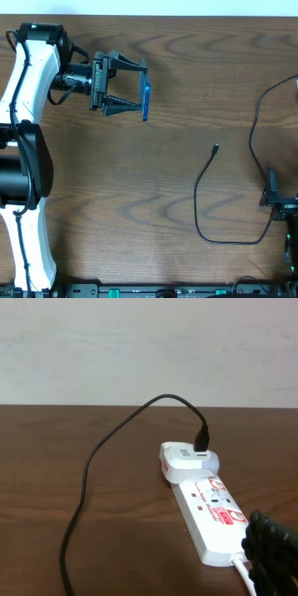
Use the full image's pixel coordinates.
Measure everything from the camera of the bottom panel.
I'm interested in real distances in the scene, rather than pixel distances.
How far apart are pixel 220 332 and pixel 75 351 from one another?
0.29 meters

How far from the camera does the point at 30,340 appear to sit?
0.50 meters

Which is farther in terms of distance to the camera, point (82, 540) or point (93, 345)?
point (93, 345)

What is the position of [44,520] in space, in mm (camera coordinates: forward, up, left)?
(304, -87, 124)

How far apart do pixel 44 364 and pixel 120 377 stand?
0.16m

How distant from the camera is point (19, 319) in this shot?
1.572 feet

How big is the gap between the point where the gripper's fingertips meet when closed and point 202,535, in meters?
0.21

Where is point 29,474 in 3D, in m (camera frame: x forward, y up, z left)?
(0.370, -0.041, 0.174)

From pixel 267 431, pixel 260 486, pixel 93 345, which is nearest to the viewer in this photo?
pixel 260 486

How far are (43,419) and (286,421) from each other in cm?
51.2

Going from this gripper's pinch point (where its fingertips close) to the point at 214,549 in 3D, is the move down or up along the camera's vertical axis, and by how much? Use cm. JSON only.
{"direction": "down", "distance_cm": 6.7}

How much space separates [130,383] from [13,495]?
1.158ft

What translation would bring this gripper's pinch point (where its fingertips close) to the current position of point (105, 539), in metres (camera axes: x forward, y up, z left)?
(0.200, -0.069, 0.033)

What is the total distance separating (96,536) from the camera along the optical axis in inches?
11.65

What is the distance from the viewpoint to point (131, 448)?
0.46 metres

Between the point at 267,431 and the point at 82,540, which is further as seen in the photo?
the point at 267,431

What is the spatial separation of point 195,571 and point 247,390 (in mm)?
477

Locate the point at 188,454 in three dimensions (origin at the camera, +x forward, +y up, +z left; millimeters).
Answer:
(377, -10, -51)

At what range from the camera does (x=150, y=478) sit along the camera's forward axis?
397 mm

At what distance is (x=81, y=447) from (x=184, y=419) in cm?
24.0

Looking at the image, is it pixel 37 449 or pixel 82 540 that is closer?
pixel 82 540

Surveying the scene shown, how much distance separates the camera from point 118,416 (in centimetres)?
57.2

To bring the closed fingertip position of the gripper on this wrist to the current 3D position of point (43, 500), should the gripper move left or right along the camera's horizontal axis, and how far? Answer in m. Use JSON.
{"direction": "left", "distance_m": 0.120}

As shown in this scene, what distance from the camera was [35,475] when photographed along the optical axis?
0.37 meters

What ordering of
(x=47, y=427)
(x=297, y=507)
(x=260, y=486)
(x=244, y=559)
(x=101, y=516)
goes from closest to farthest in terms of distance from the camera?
(x=244, y=559)
(x=101, y=516)
(x=297, y=507)
(x=260, y=486)
(x=47, y=427)

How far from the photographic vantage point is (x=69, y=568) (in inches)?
10.13

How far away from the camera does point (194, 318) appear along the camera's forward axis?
0.54 metres
